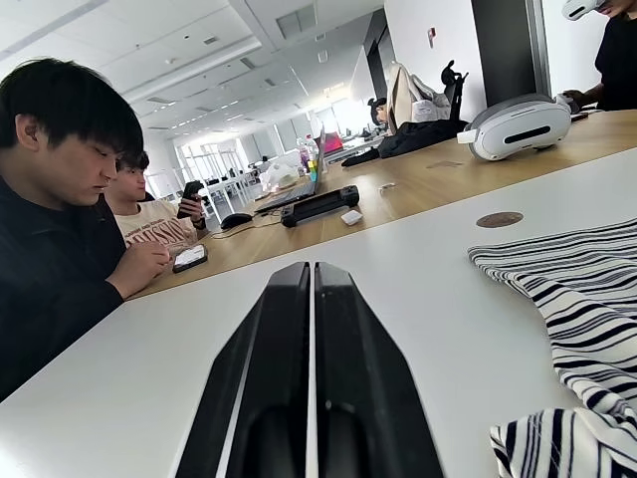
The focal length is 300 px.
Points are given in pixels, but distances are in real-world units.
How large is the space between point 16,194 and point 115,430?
474mm

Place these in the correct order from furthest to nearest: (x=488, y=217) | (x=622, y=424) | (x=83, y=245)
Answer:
1. (x=83, y=245)
2. (x=488, y=217)
3. (x=622, y=424)

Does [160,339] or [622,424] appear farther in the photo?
[160,339]

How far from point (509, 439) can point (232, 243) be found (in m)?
0.743

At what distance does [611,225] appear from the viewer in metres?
0.281

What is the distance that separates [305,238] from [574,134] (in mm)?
595

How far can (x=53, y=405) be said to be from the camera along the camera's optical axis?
13.30 inches

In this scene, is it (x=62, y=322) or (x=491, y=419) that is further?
(x=62, y=322)

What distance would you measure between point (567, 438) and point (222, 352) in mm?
160

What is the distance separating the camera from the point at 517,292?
0.809 ft

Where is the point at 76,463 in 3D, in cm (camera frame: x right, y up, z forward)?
(-20.0, -16.8, 24.0)

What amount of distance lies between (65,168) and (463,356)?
641 millimetres

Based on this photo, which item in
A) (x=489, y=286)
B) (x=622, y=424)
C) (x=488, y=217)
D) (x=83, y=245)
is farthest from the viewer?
(x=83, y=245)

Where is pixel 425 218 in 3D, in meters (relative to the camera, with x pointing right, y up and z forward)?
(0.160, 0.059, 0.470)

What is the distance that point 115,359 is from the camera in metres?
0.391

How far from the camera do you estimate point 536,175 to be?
0.480 meters

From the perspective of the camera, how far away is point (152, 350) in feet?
1.246

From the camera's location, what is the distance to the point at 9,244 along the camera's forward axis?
0.469 meters

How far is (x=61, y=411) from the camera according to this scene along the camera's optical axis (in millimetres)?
321

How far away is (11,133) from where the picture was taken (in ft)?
1.506

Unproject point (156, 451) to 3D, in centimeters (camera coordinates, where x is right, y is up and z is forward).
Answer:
(-12.4, -14.6, 22.5)

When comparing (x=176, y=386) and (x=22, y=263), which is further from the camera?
(x=22, y=263)

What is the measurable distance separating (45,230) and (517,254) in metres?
0.707
